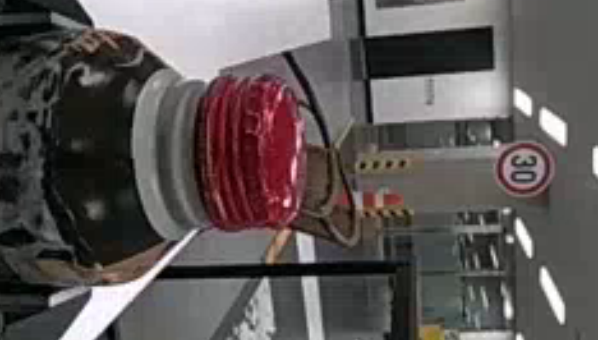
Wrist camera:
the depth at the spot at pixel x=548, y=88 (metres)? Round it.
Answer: Looks like 5.91 m.
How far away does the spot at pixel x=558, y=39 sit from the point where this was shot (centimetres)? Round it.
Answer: About 545 cm.
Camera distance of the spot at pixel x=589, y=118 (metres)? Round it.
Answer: Roughly 4.76 m.
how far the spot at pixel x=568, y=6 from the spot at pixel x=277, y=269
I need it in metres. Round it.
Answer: The distance is about 4.84 m.
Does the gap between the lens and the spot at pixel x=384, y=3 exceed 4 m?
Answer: Yes
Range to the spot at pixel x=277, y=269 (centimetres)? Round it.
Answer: It's 150 cm away.
